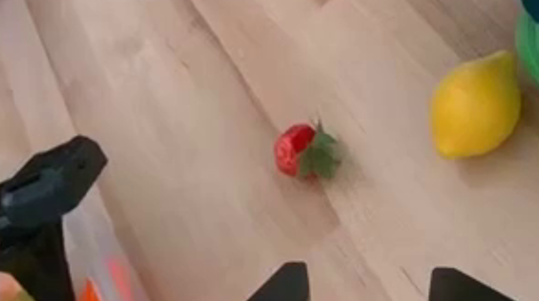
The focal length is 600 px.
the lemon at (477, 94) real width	4.4cm.
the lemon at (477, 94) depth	28.8cm.
